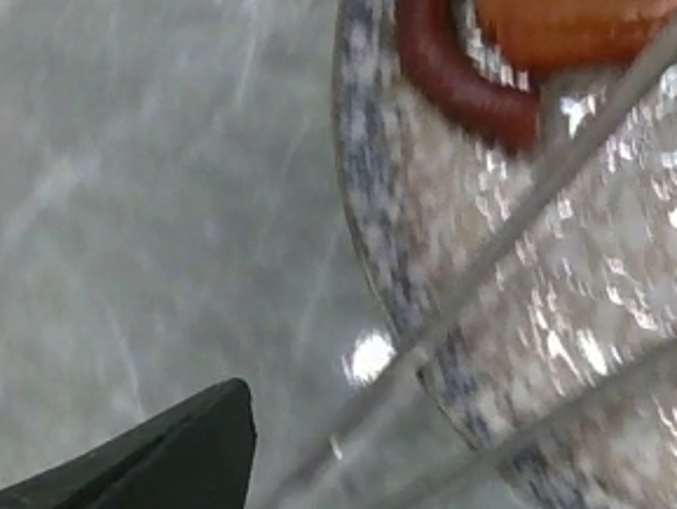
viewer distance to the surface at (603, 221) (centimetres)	22.5
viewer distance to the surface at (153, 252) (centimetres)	30.3
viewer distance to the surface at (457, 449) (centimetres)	24.9
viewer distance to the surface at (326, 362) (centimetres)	27.1
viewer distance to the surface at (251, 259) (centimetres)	28.5
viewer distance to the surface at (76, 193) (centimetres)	32.0
